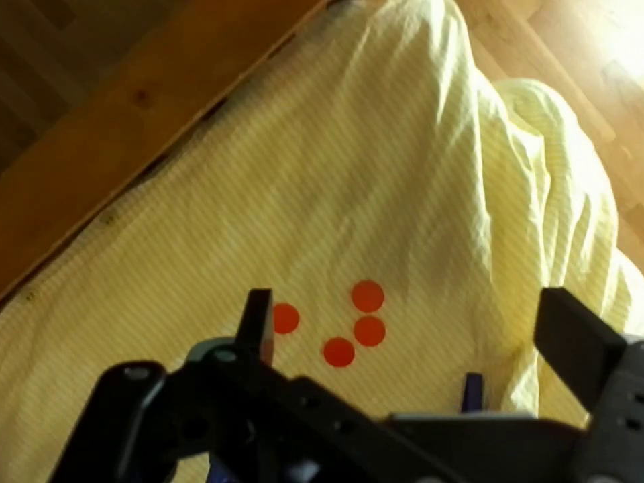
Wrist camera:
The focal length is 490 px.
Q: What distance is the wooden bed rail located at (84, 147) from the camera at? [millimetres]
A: About 371 millimetres from the camera.
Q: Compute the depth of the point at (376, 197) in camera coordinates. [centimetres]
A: 46.3 centimetres.
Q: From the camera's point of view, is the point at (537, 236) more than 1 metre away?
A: no
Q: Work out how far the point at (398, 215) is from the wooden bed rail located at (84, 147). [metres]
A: They're about 0.273 metres apart.
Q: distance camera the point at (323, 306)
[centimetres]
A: I'd estimate 50.2 centimetres.
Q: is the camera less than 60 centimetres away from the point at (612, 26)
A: no
